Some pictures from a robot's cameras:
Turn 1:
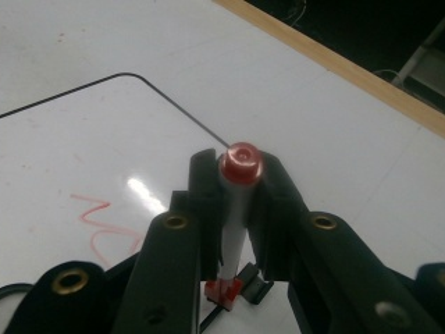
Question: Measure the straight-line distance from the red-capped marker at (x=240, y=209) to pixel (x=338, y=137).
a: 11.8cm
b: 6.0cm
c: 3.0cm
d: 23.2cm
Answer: d

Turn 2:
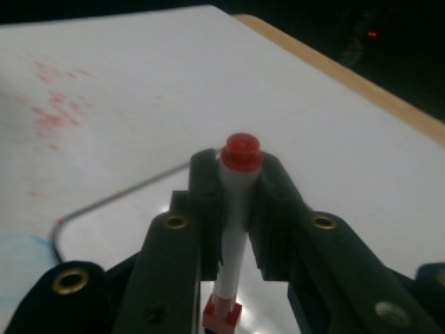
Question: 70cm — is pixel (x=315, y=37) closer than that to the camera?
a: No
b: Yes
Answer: a

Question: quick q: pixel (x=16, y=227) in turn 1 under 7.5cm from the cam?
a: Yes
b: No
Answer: b

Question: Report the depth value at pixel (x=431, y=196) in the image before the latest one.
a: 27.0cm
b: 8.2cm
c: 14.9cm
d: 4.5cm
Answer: a

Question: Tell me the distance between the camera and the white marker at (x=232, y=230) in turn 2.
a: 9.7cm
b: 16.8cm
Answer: a

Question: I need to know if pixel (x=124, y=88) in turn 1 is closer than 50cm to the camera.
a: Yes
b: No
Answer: a

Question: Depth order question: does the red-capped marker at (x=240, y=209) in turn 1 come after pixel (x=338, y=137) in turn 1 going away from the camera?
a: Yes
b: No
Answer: b

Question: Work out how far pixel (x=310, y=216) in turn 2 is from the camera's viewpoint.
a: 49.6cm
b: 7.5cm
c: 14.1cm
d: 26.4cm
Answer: b

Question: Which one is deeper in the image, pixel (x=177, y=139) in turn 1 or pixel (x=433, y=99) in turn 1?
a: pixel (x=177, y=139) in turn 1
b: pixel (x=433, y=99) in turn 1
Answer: b

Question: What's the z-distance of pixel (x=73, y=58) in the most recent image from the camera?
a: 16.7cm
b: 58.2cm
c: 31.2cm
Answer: c

